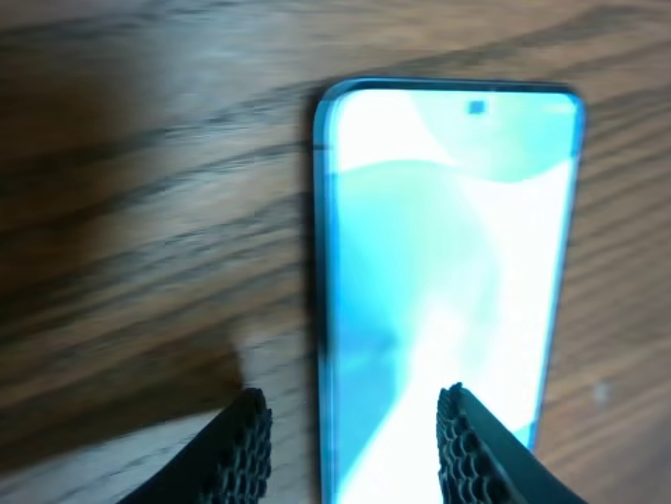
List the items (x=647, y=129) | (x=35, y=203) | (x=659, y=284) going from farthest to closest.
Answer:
(x=659, y=284)
(x=647, y=129)
(x=35, y=203)

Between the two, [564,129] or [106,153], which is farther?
[564,129]

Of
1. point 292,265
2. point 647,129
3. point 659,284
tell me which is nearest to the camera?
point 292,265

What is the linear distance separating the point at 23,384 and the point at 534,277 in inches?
4.70

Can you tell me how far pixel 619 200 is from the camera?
0.488 feet

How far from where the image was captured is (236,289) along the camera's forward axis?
9.6 centimetres

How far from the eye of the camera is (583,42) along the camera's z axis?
12.2 cm

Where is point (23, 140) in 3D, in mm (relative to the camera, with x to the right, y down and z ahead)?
(-49, -18, 72)

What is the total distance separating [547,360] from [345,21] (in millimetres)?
126

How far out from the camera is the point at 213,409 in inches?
3.95

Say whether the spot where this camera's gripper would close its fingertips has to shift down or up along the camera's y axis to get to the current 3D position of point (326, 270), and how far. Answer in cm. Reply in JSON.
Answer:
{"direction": "up", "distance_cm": 3.0}

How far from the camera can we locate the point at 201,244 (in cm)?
9.0

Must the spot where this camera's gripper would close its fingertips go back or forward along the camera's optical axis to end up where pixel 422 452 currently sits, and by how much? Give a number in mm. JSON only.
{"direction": "forward", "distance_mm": 27}

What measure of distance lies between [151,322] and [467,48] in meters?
0.092

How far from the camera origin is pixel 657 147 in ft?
0.495

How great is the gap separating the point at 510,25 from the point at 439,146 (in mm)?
40

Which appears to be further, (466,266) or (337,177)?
(466,266)

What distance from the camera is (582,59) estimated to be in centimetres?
12.4

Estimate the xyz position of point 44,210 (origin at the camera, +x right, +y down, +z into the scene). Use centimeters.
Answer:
(-4.8, -0.7, 7.6)

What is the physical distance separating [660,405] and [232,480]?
22.3 cm

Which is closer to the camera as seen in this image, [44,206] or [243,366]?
[44,206]

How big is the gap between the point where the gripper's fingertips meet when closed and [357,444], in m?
0.022

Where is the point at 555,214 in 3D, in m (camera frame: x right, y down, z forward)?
(0.059, -0.010, 0.120)

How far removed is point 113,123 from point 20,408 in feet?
0.176

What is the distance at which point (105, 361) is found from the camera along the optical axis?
0.286 ft

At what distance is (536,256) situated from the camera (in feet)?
0.397

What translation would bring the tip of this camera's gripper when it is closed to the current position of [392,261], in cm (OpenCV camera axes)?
(1.1, -3.2, 0.5)
